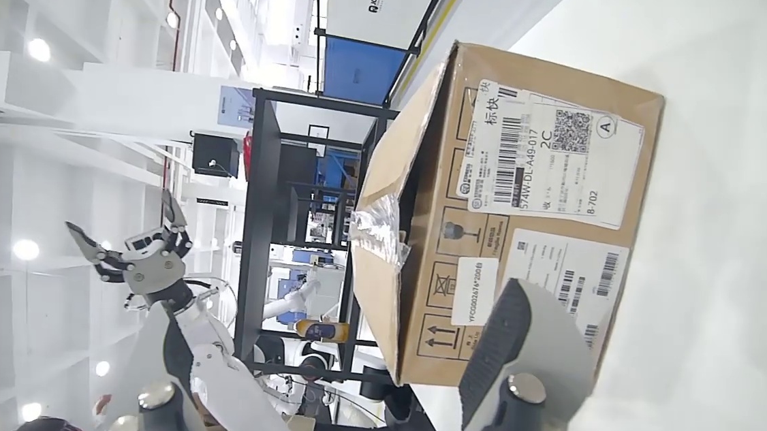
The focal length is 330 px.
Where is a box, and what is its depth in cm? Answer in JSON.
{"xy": [513, 165], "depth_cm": 22.2}
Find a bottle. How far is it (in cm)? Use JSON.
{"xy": [313, 329], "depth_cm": 106.5}
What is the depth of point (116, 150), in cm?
428.2
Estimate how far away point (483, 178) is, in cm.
22.3
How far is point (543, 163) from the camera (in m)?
0.22
